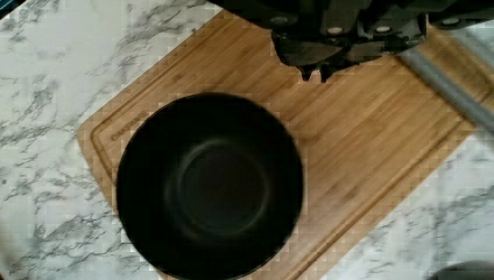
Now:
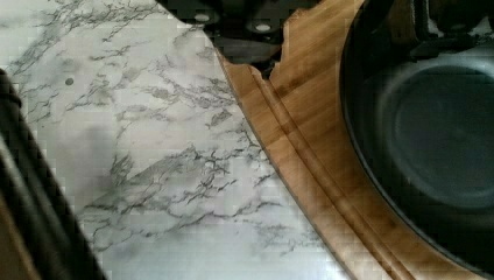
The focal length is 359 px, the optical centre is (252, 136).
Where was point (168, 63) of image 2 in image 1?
[61, 162]
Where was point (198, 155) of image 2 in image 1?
[82, 219]
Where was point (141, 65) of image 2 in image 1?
[46, 166]
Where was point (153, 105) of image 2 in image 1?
[54, 190]
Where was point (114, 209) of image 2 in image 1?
[38, 257]
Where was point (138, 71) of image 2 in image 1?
[44, 169]
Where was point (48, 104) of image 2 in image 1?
out of view
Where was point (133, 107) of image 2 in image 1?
[43, 193]
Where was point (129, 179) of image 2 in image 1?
[44, 238]
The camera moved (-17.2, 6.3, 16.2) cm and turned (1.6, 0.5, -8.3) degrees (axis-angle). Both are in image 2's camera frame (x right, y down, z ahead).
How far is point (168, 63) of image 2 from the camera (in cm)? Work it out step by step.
Same point in image 1: (61, 162)
Lens distortion: small
With the camera's turn undone = (61, 162) rotated by (-1.6, -0.5, 8.3) degrees = (54, 144)
Shift in x = 54 − 168 = -114 px
Pixels from centre = 54 − 252 = -198 px
Depth = (focal length × move right − pixels from centre × move ahead) / shift = (359 × (-17.2) − (-198) × 16.2) / (-114) = (-6174.8 − (-3207.6)) / (-114) = -2967.2 / (-114) = 26.0 cm
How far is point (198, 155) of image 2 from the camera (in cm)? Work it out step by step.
Same point in image 1: (82, 219)
Lens distortion: small
With the camera's turn undone = (82, 219) rotated by (-1.6, -0.5, 8.3) degrees = (66, 204)
Shift in x = 66 − 198 = -132 px
Pixels from centre = 66 − 252 = -186 px
Depth = (focal length × move right − pixels from centre × move ahead) / shift = (359 × (-17.2) − (-186) × 16.2) / (-132) = (-6174.8 − (-3013.2)) / (-132) = -3161.6 / (-132) = 24.0 cm
